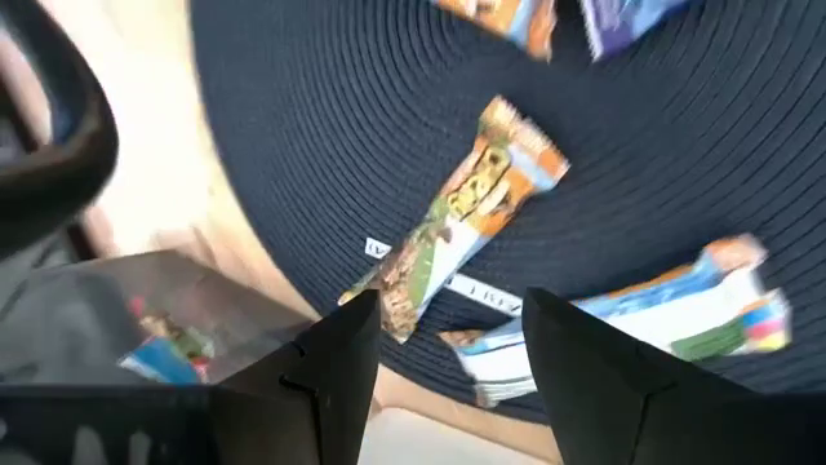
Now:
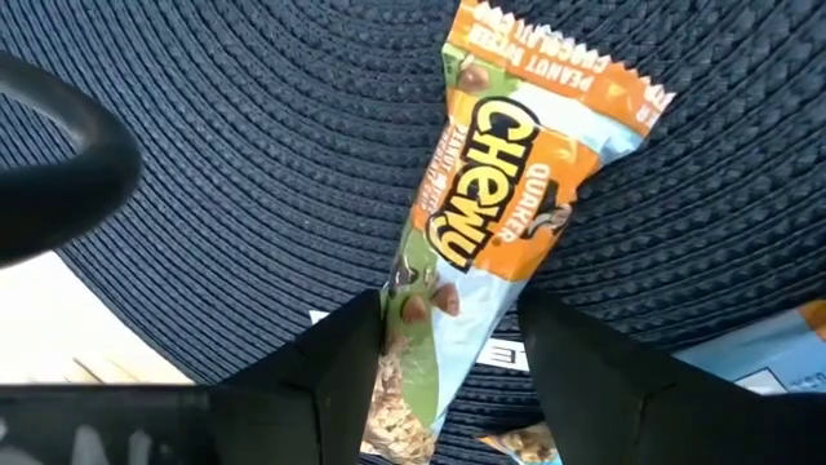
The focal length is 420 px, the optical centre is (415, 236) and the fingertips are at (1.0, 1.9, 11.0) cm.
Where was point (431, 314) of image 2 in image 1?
[436, 240]
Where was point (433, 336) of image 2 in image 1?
[434, 253]
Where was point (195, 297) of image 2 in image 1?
[300, 214]
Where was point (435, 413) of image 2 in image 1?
[421, 300]
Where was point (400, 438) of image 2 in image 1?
[397, 313]
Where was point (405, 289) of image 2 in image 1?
[426, 225]
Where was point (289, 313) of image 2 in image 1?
[354, 236]
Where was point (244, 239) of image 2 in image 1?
[343, 187]
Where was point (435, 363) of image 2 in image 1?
[430, 268]
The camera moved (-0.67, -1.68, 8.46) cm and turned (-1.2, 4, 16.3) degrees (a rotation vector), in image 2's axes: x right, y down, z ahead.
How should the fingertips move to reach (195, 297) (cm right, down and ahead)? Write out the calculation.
Match in image 1: (300, 214)
Lens distortion: small
Corrected for the turn = (300, 214) rotated by (1.2, -4, -16.3) degrees = (265, 243)
Disparity in x = 265 - 195 = 70 px
Pixels from centre = 265 - 415 = -150 px
Depth = (focal length × move right - pixels from centre × move ahead) / disparity = (420 × (-0.67) - (-150) × 8.46) / 70 = (-281.4 - (-1269)) / 70 = 987.6 / 70 = 14.1 cm
Right of the camera = (x - centre x) × depth / focal length = (195 - 415) × 14.1 / 420 = -7.4 cm
Down from the camera = (y - centre y) × depth / focal length = (297 - 236) × 14.1 / 420 = 2.0 cm
Offset = (right, down, depth) - fingertips = (-7.4, 2.0, 14.1) - (1.0, 1.9, 11.0) = (-8.4, 0.1, 3.1) cm
Between the fingers? no
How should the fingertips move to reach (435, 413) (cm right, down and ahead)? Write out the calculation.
Match in image 1: (421, 300)
Lens distortion: small
Corrected for the turn = (421, 300) rotated by (1.2, -4, -16.3) degrees = (409, 291)
Disparity in y = 291 - 413 = -122 px
Pixels from centre = 291 - 236 = 55 px
Depth = (focal length × move down - pixels from centre × move ahead) / disparity = (420 × (-1.68) - 55 × 8.46) / (-122) = (-705.6 - 465.3) / (-122) = -1170.9 / (-122) = 9.6 cm
Right of the camera = (x - centre x) × depth / focal length = (435 - 415) × 9.6 / 420 = 0.5 cm
Down from the camera = (y - centre y) × depth / focal length = (413 - 236) × 9.6 / 420 = 4.0 cm
Offset = (right, down, depth) - fingertips = (0.5, 4.0, 9.6) - (1.0, 1.9, 11.0) = (-0.5, 2.1, -1.4) cm
Between the fingers? maybe
